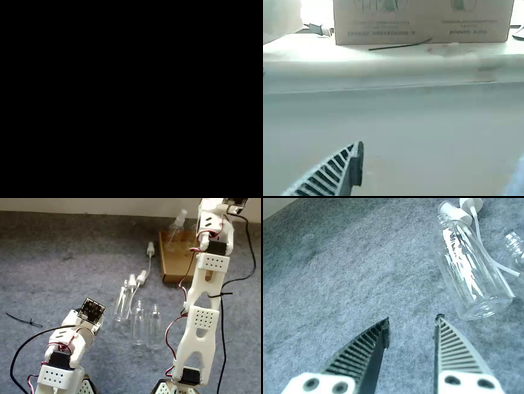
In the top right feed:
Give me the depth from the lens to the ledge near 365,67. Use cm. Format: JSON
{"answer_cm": 22.7}

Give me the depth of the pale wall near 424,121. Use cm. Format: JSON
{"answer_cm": 29.3}

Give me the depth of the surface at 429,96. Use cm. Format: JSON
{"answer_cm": 28.2}

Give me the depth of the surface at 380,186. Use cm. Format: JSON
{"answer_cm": 31.3}

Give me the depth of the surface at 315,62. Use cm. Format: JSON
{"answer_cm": 22.0}

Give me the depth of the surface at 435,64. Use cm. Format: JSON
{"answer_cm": 23.6}

